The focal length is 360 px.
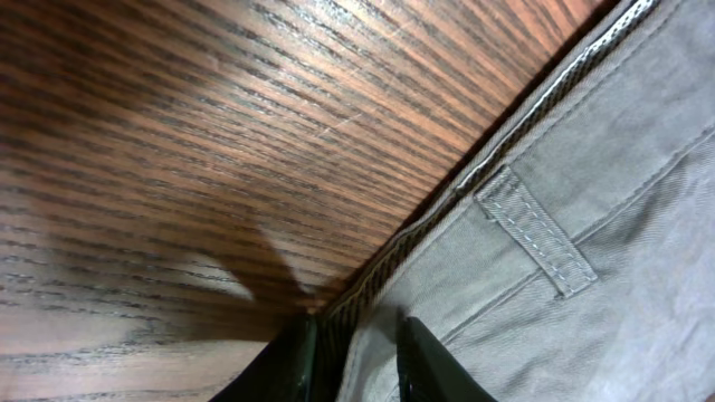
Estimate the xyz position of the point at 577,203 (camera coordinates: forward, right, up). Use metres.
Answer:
(0.111, 0.067, 0.000)

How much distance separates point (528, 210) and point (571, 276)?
0.04 m

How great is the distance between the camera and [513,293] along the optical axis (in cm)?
11.6

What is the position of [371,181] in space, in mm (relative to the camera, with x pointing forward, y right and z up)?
(82, 3, 5)

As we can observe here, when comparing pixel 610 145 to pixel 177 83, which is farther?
pixel 610 145

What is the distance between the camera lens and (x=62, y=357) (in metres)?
0.07

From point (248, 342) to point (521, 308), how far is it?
8.8 cm

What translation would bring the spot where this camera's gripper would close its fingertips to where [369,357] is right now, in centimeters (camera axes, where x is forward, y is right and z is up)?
(0.5, 0.4, -0.9)

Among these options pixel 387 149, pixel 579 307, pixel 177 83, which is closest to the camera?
pixel 177 83

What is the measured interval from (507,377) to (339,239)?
102mm

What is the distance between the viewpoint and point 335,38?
64 millimetres

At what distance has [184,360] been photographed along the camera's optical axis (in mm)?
85

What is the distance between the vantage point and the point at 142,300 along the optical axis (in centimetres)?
7.4

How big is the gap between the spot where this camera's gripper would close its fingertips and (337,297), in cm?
1.0

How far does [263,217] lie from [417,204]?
0.124ft

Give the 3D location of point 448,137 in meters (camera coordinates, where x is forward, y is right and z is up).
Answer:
(0.085, 0.021, 0.015)

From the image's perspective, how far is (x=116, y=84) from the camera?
0.06 metres

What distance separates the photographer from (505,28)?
7.7 centimetres

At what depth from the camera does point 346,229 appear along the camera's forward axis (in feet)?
0.28

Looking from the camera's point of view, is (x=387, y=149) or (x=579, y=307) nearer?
(x=387, y=149)

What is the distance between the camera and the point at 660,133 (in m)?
0.11

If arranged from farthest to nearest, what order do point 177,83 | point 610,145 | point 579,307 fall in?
point 579,307 → point 610,145 → point 177,83

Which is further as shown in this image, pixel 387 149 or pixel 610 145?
pixel 610 145

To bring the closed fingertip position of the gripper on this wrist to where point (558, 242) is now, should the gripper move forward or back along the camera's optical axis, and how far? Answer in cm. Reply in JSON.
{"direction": "forward", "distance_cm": 2.0}

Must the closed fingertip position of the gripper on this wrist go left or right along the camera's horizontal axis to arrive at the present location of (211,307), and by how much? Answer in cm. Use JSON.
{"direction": "left", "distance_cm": 3.2}

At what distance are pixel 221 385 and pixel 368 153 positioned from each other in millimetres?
72
